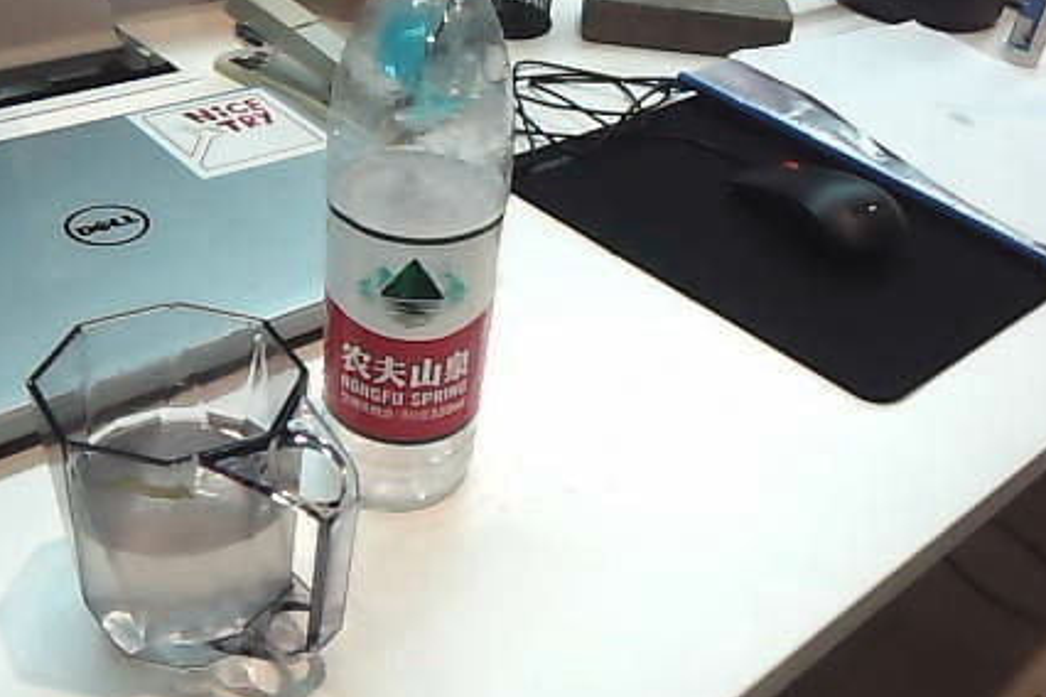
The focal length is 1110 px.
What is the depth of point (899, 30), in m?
0.887
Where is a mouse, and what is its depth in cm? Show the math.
Location: (833, 207)
Endpoints: (731, 176), (904, 234)
Size in pixels = sqrt((904 - 731)^2 + (234 - 176)^2) = 182 px
Actual size ≈ 10.6 cm
Distance from the camera = focal length * actual size / size in pixels = 1110 * 10.6 / 182 = 64.6 cm
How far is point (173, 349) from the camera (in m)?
0.367
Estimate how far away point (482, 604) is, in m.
0.412
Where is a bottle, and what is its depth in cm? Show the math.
Location: (421, 96)
Endpoints: (327, 169), (509, 171)
Size in pixels = sqrt((509 - 327)^2 + (171 - 169)^2) = 182 px
Actual size ≈ 6.0 cm
Distance from the camera = focal length * actual size / size in pixels = 1110 * 6.0 / 182 = 36.6 cm
